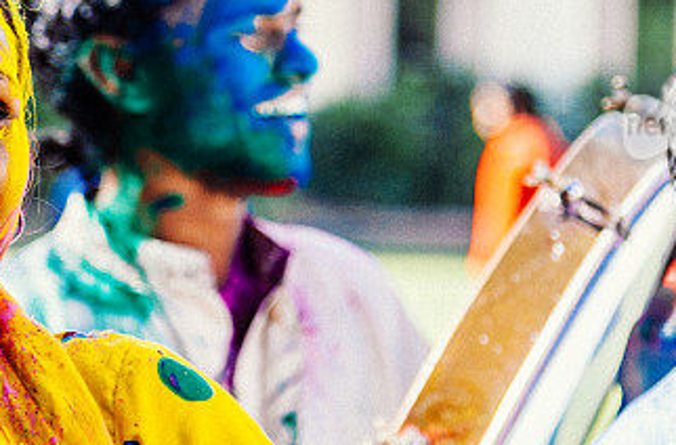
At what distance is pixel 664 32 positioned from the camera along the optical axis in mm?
20694

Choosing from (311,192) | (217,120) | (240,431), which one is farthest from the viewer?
(311,192)

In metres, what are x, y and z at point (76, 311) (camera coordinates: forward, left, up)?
(3.19, 0.44, -0.15)

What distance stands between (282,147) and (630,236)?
2.95ft

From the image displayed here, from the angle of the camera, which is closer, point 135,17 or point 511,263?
point 511,263

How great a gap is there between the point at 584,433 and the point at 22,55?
1.13m

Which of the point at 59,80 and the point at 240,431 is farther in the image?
the point at 59,80

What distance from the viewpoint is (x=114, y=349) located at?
72.8 inches

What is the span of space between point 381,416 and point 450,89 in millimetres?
15949

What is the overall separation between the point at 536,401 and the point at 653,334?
0.25 metres

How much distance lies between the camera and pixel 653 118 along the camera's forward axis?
2.83 m

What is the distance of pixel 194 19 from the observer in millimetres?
3376

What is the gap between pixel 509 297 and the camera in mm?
2713

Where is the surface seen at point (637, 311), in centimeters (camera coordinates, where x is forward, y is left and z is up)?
(269, -42, -13)

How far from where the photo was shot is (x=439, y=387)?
2.68 metres

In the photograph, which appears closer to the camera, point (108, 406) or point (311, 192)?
point (108, 406)

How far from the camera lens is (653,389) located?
239 cm

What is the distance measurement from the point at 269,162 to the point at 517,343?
0.85 meters

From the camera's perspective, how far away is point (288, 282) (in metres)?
3.43

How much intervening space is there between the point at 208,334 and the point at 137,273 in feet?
0.54

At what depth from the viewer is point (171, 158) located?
11.1 feet

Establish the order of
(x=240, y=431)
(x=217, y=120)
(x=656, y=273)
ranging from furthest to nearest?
1. (x=217, y=120)
2. (x=656, y=273)
3. (x=240, y=431)

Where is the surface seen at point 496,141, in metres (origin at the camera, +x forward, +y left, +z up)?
(8.85, -0.74, 0.38)
